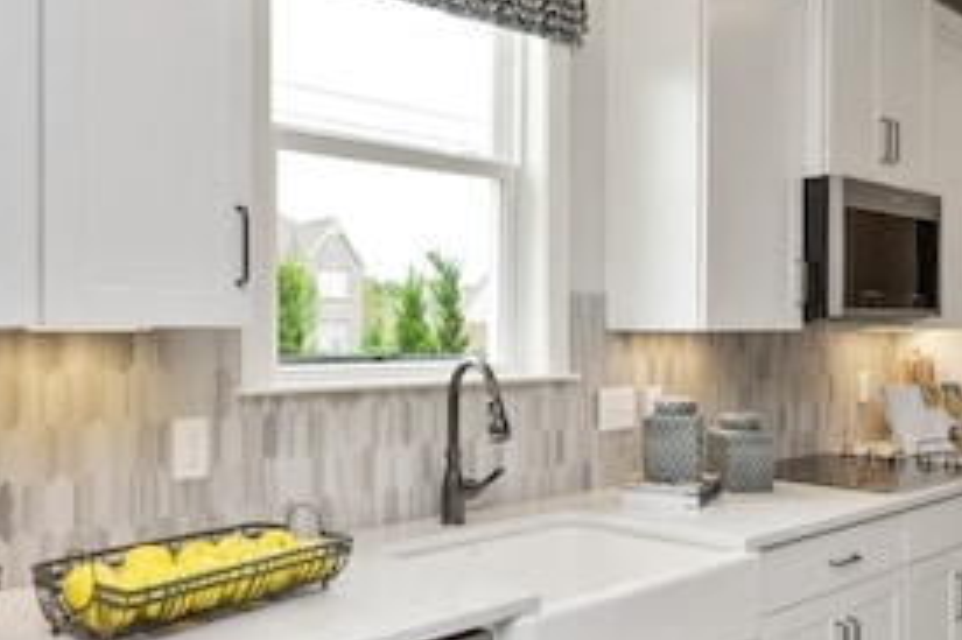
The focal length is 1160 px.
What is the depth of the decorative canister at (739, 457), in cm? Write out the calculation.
Edge pixels: (742, 411), (742, 493)
Physical size: about 21.8 cm
Size in pixels = 493 - 411 = 82 px
Depth = focal length * physical size / size in pixels = 1160 * 21.8 / 82 = 308.4 cm
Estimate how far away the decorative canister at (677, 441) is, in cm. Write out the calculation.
Edge pixels: (674, 398), (674, 485)
Physical size: about 22.0 cm
Size in pixels = 485 - 398 = 87 px
Depth = focal length * physical size / size in pixels = 1160 * 22.0 / 87 = 293.3 cm
